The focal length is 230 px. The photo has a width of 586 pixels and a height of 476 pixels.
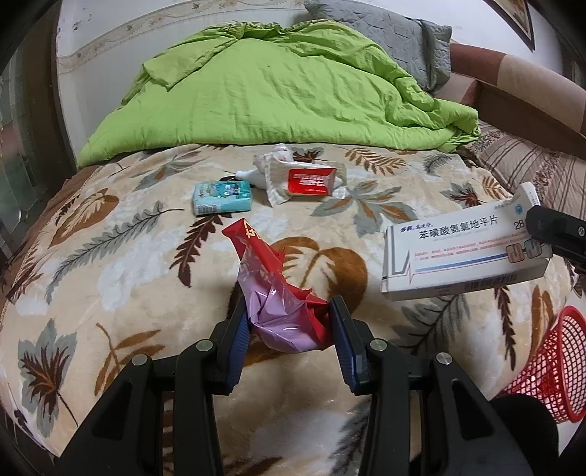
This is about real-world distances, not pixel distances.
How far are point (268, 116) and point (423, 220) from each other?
0.463 m

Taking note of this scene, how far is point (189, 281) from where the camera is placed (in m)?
0.193

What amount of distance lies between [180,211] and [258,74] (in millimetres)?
470

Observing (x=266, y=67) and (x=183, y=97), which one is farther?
(x=266, y=67)

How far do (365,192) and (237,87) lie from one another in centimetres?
42.1

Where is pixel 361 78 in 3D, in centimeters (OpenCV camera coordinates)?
(21.9, -52.2, 54.4)

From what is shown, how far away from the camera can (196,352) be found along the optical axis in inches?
2.76

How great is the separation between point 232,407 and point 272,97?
0.614 metres

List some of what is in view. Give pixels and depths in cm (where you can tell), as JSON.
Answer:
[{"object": "leaf-patterned blanket", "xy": [109, 234], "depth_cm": 24.2}, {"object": "grey pillow", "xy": [396, 33]}, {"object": "green quilt", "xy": [275, 98], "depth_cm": 49.6}, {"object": "teal tissue pack", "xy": [222, 197], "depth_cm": 27.4}, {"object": "red mesh waste basket", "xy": [545, 370]}]

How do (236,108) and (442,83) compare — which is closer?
(236,108)

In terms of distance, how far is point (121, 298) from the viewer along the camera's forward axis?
16.9 centimetres

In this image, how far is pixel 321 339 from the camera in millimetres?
99

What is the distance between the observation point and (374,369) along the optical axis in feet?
0.220

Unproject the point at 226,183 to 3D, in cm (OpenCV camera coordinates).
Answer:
(-9.1, -8.3, 29.4)

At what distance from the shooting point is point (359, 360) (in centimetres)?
7.1

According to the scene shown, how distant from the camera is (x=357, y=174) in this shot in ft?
1.219

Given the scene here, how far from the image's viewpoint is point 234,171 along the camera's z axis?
1.218 feet

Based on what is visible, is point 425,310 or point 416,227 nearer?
point 416,227
